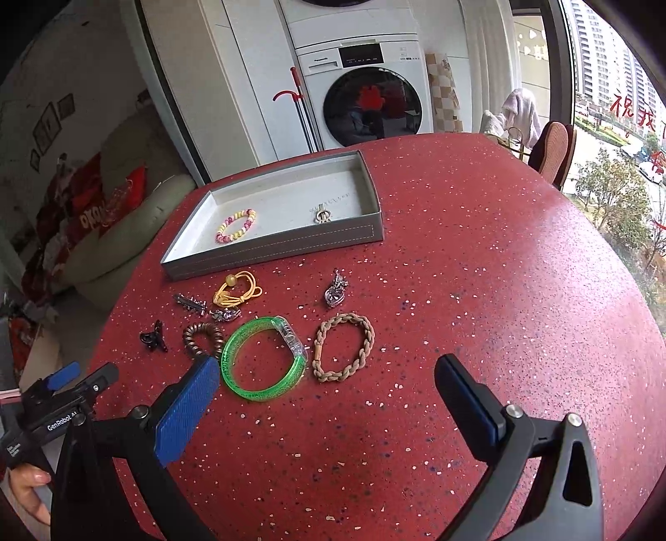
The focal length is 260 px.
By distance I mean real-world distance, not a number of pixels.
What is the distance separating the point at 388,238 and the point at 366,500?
249mm

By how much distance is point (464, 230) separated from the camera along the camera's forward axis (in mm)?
256

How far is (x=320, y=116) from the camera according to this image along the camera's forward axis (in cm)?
108.7

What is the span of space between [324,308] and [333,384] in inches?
2.87

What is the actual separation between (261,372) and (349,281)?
11.8cm

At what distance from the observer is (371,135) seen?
1152 mm

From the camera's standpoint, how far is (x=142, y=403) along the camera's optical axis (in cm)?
19.9

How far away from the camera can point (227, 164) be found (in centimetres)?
102.0

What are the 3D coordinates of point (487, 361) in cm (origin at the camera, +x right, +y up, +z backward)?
(12.2, -5.8, -15.9)

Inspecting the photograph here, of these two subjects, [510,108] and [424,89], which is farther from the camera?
[424,89]

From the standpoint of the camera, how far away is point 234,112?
2.740ft

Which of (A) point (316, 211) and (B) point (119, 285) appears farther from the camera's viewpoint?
(B) point (119, 285)

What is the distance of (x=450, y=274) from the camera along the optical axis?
0.222 m

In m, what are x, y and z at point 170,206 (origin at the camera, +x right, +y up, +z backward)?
(-0.650, 0.327, -0.898)

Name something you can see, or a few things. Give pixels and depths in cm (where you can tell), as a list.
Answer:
- chair (553,150)
- grey tray (274,252): 28.6 cm
- pink-yellow bead bracelet (236,224)
- red speckled table (479,291): 20.1 cm

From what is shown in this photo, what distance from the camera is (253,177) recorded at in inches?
16.84

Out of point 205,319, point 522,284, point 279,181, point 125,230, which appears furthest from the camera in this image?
point 125,230

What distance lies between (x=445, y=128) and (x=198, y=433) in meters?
1.561
